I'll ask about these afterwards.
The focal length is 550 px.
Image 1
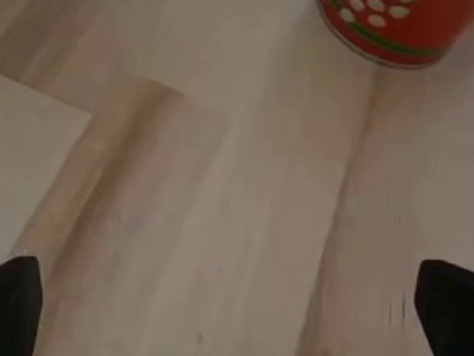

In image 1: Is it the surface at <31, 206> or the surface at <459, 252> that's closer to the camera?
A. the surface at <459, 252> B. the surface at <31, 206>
B
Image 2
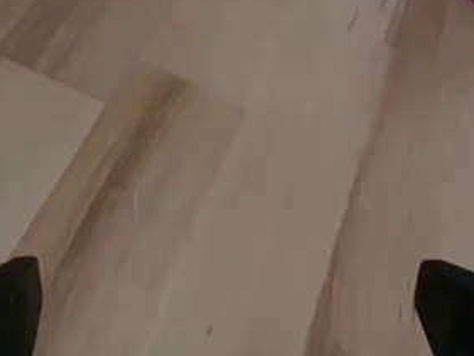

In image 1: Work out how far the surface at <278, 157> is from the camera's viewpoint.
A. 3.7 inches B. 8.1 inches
B
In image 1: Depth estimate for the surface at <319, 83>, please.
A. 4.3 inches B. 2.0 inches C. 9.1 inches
C
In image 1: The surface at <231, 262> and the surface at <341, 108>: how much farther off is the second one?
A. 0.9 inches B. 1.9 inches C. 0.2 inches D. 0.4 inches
B
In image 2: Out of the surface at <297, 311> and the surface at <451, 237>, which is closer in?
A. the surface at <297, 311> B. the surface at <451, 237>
A
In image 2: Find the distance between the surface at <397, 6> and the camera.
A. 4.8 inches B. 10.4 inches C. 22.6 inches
B
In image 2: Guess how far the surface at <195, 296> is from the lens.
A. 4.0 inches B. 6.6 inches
B
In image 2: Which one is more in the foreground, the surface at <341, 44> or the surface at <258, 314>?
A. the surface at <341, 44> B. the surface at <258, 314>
B
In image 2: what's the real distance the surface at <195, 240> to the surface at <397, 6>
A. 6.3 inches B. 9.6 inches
A
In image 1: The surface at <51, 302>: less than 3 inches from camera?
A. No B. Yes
A
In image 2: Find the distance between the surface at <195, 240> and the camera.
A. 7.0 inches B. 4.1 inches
A
